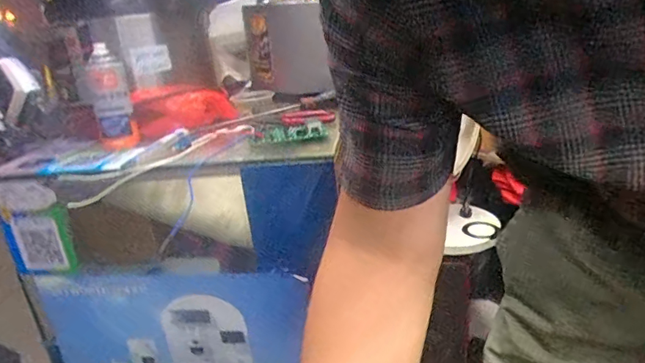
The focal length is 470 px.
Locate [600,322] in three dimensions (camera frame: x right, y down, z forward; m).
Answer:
(0.294, 0.150, 0.494)

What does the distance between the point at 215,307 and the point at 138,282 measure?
134 millimetres

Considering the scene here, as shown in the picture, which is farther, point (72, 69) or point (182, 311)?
point (72, 69)

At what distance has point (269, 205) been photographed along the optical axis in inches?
24.31

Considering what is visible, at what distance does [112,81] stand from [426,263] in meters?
0.548

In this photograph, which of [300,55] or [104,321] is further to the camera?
[300,55]

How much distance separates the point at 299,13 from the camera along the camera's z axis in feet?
3.310

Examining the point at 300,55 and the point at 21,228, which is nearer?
the point at 21,228

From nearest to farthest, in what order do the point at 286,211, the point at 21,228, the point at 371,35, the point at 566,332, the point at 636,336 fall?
the point at 371,35
the point at 636,336
the point at 566,332
the point at 286,211
the point at 21,228

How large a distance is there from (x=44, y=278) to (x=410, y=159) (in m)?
0.683

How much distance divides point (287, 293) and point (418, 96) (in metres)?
0.440

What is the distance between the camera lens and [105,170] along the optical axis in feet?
2.137

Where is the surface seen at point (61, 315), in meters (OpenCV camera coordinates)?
(-0.417, 0.214, 0.745)

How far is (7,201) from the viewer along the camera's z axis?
26.49 inches

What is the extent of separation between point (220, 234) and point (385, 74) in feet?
1.593

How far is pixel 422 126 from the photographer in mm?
313

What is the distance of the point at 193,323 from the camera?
0.723 m

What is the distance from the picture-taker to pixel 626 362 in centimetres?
47.0

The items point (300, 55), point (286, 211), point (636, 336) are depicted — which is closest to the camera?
point (636, 336)

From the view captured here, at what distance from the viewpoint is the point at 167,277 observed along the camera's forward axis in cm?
71.7

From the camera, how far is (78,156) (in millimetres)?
733

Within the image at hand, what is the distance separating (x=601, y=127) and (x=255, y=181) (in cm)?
41.4

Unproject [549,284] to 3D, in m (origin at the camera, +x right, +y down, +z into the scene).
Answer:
(0.259, 0.118, 0.533)
